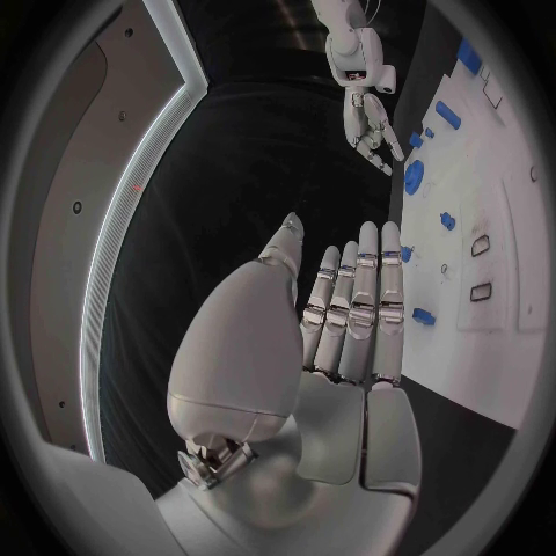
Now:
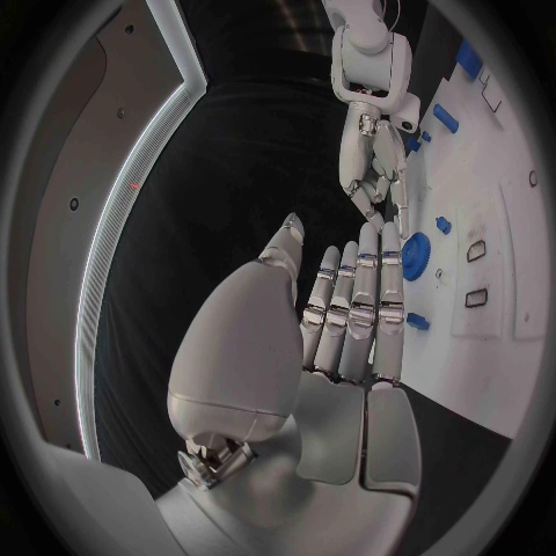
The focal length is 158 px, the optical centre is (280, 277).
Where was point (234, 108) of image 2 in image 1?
[234, 106]
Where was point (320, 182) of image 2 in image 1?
[322, 178]
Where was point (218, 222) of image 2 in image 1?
[220, 221]
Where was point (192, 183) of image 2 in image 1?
[194, 183]
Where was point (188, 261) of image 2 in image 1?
[191, 260]
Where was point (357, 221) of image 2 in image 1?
[360, 217]
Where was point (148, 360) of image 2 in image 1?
[153, 360]
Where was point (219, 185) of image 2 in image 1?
[221, 184]
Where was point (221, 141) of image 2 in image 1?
[222, 140]
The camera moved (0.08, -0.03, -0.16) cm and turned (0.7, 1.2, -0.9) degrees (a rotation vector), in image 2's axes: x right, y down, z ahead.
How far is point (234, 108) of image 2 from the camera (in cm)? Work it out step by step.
In image 1: (234, 106)
Lens distortion: too large to triangulate
Estimated depth ≈ 83.5 cm
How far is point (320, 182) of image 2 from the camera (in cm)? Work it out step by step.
In image 1: (322, 178)
Lens distortion: too large to triangulate
Estimated depth ≈ 71.0 cm
